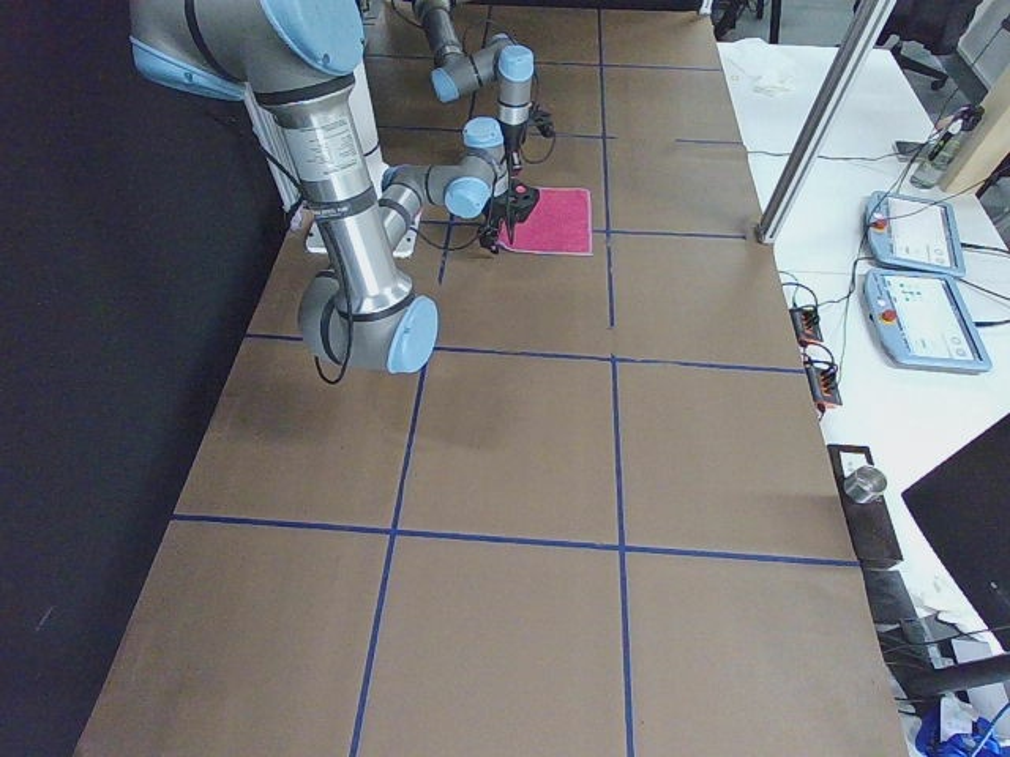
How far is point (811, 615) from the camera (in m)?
0.942
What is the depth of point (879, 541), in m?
1.051
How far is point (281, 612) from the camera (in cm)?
94.8
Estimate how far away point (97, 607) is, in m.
1.010
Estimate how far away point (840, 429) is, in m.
1.261
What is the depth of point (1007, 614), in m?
0.863
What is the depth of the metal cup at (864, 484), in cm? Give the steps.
Physical size ≈ 7.6 cm
Edges: (843, 484), (886, 484)
Size in the image = 886 - 843 = 43 px
Focal length ≈ 580 px
Distance = focal length * physical size / size in the image = 580 * 7.6 / 43 = 102.5 cm
